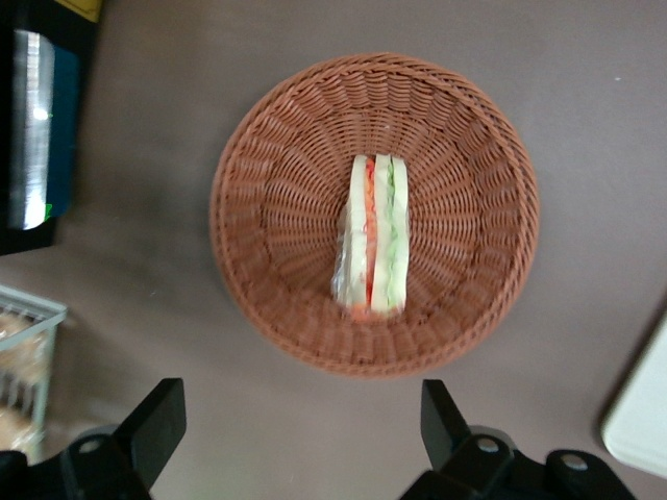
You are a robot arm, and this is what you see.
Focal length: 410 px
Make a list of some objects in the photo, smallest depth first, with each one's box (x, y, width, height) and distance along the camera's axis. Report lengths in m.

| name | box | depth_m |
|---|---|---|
| black box | [0, 0, 102, 255] | 0.308 |
| wrapped sandwich | [332, 154, 78, 167] | 0.310 |
| brown wicker basket | [211, 53, 328, 324] | 0.405 |
| white plastic tray | [602, 315, 65, 162] | 0.425 |
| light gray wire basket | [0, 284, 67, 179] | 0.448 |
| plastic-wrapped bread | [0, 312, 48, 72] | 0.451 |

